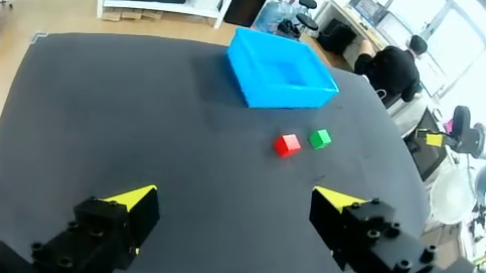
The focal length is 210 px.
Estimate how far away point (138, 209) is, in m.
0.080
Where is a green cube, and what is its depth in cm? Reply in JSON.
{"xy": [319, 138], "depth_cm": 39.5}
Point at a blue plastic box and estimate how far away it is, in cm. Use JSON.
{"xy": [279, 72], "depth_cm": 51.0}
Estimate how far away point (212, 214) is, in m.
0.247
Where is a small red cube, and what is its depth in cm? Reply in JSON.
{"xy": [286, 145], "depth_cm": 34.4}
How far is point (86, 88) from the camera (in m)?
0.262
